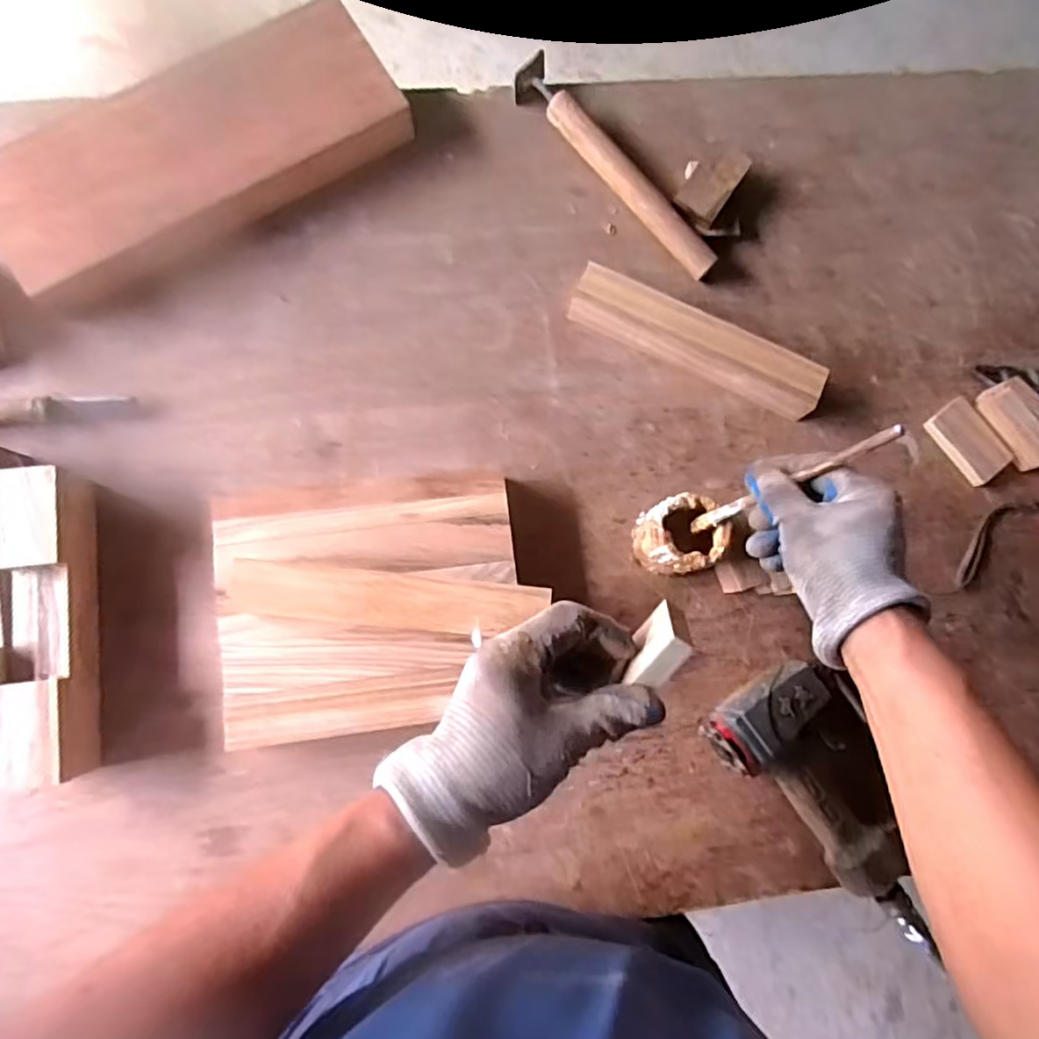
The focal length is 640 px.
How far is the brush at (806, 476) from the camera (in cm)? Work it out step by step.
Edge pixels: (690, 530), (903, 427)
Physical size parallel to the image plane ≈ 17.3 cm
Size in the image = √((903 − 690)² + (530 − 427)²) = 237 px
Distance from the camera = focal length × physical size / size in the image = 640 × 17.3 / 237 = 46.7 cm
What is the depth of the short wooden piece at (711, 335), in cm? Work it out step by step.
Edge pixels: (575, 287), (820, 398)
Physical size parallel to the image plane ≈ 26.1 cm
Size in the image = √((820 − 575)² + (398 − 287)²) = 269 px
Distance from the camera = focal length × physical size / size in the image = 640 × 26.1 / 269 = 62.1 cm
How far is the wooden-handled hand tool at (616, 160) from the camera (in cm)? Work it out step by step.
Edge pixels: (521, 66), (702, 280)
Physical size parallel to the image plane ≈ 27.8 cm
Size in the image = √((702 − 521)² + (280 − 66)²) = 280 px
Distance from the camera = focal length × physical size / size in the image = 640 × 27.8 / 280 = 63.5 cm
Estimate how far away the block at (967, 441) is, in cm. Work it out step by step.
Edge pixels: (940, 408), (997, 476)
Physical size parallel to the image plane ≈ 8.9 cm
Size in the image = √((997 − 940)² + (476 − 408)²) = 89 px
Distance from the camera = focal length × physical size / size in the image = 640 × 8.9 / 89 = 64.0 cm
